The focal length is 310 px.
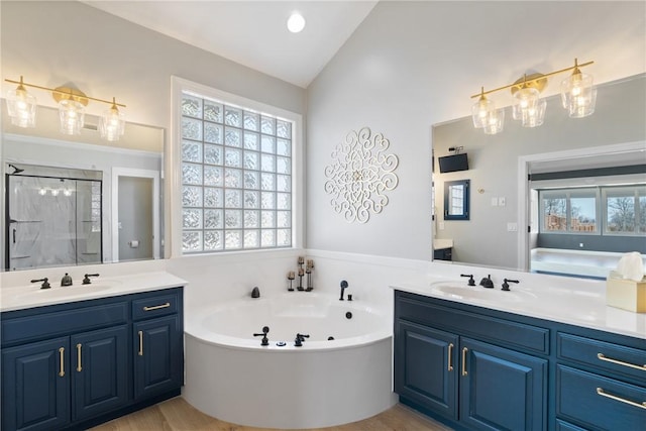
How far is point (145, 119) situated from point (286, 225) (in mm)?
1729

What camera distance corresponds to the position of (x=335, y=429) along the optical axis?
203 cm

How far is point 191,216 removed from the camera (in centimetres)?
289

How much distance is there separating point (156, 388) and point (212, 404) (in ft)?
1.36

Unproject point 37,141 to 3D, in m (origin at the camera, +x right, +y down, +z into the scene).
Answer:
(-1.98, -0.51, 2.19)

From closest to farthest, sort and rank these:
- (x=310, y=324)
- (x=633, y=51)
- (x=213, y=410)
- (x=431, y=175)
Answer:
1. (x=633, y=51)
2. (x=213, y=410)
3. (x=431, y=175)
4. (x=310, y=324)

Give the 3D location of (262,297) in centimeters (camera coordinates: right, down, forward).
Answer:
(-62, 84, 325)

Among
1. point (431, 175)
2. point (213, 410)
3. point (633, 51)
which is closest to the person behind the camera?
point (633, 51)

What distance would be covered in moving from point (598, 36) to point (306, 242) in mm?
2907

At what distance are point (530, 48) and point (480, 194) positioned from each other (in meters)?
0.99

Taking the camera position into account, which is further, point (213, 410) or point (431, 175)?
point (431, 175)

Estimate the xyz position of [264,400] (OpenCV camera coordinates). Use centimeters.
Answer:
(-38, 121, 206)

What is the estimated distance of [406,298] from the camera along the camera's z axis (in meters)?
2.21

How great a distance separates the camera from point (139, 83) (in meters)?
2.57

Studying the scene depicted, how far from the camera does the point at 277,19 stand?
112 inches

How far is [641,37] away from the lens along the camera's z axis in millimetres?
1694

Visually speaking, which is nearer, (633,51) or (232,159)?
(633,51)

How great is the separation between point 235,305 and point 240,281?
0.27 metres

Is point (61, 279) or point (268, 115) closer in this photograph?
point (61, 279)

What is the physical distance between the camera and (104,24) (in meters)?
2.40

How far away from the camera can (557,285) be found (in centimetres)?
197

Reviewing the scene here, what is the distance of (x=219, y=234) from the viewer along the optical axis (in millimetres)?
3096

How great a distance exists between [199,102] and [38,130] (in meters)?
1.21
